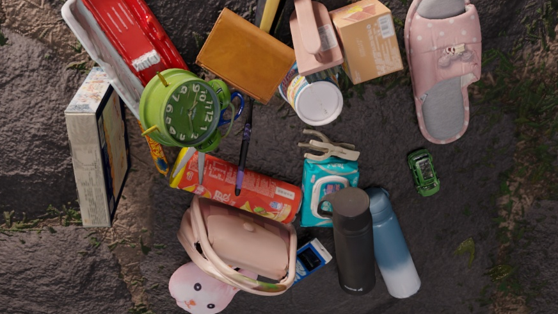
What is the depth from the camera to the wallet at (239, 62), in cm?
88.9
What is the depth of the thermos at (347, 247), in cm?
101.0
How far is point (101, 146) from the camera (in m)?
0.847
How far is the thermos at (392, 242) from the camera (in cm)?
106.0
